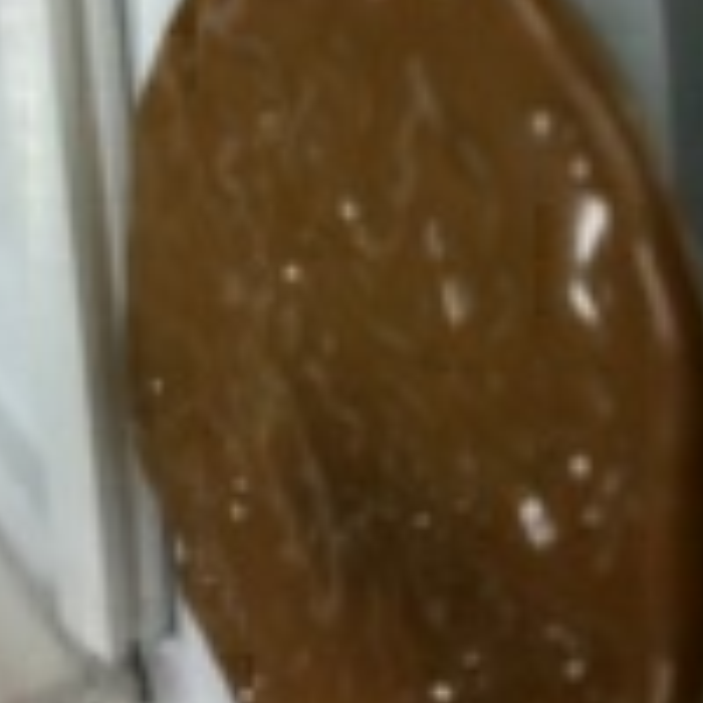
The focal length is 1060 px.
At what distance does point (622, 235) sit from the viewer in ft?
0.168

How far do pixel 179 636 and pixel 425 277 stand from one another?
0.227 ft

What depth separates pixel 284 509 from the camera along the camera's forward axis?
0.291ft

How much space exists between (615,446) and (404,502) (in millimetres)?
22

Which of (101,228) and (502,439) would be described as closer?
(502,439)

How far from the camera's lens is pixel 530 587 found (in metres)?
0.061

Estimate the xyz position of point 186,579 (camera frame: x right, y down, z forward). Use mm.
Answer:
(-16, 23, 106)

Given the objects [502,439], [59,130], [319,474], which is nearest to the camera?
[502,439]

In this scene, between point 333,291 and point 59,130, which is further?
point 59,130

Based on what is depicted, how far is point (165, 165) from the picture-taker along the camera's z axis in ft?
0.320

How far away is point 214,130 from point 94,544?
48mm

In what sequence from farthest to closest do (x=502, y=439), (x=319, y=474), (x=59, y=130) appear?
(x=59, y=130)
(x=319, y=474)
(x=502, y=439)

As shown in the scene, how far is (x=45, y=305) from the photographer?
0.109 meters

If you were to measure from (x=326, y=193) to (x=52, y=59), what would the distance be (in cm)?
4.1

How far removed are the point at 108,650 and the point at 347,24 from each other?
74 millimetres

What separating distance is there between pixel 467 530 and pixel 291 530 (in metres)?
0.026

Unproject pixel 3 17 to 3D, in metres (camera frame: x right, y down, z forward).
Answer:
(-0.033, -0.031, 0.103)

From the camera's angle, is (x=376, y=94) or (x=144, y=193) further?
(x=144, y=193)

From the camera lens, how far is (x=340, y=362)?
77mm

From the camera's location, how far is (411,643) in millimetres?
74

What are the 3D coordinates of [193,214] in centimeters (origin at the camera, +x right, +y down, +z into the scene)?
(-1.4, -1.2, 9.4)

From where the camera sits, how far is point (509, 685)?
0.212 feet

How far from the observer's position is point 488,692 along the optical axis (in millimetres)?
67
